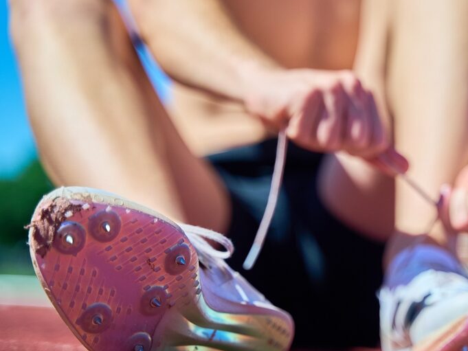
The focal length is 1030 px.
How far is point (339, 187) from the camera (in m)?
0.958
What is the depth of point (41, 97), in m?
0.798
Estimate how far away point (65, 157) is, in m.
0.781
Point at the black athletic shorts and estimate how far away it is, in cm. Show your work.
Position in the image: (303, 248)
Edge pixels: (239, 148), (365, 345)
Size in the image = sqrt((365 - 239)^2 + (345 - 148)^2) = 234 px
Real size: about 23.0 cm
Distance = focal length * real size / size in the image = 1030 * 23.0 / 234 = 101.2 cm
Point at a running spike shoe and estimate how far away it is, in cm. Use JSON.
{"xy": [150, 288], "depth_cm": 64.6}
